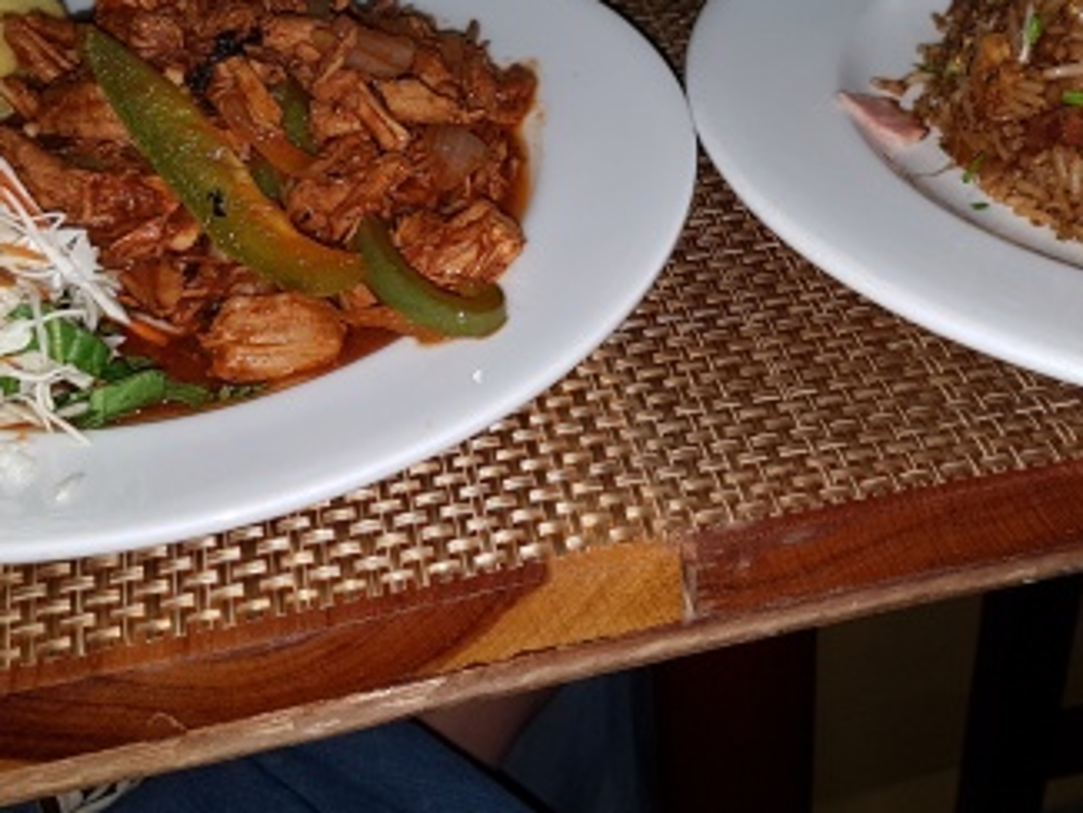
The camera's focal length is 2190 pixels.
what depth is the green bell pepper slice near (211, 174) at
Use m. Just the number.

0.551

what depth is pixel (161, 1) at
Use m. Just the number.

0.606

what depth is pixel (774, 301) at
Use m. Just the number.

0.558

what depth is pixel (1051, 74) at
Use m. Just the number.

0.625

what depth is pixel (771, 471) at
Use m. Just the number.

0.506

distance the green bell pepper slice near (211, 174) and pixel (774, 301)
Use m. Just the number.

0.146

